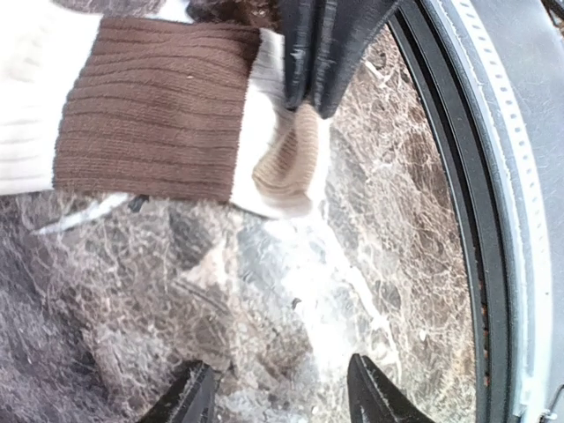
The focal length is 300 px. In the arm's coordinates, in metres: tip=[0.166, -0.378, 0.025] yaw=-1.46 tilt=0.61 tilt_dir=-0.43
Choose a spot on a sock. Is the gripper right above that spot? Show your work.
Sock: at (136, 106)
Going straight down, the gripper lands at: (270, 360)
Gap right in the picture ≈ -0.048 m
Gap up in the picture ≈ 0.091 m
Picture right, in the arm's axes = (cos(yaw), sin(yaw)) = (cos(-1.46), sin(-1.46)) = (0.111, -0.994)
Picture up, in the arm's axes = (-sin(yaw), cos(yaw)) = (0.994, 0.111)
Move = gap right · picture right + gap up · picture up = -0.048 · (0.111, -0.994) + 0.091 · (0.994, 0.111) = (0.085, 0.058) m
Target = tip + move = (0.166, -0.378) + (0.085, 0.058) = (0.251, -0.320) m
Length of the move = √(0.085² + 0.058²) = 0.103 m
Lined up (within 0.02 m)? 0.103 ≥ 0.02, so no
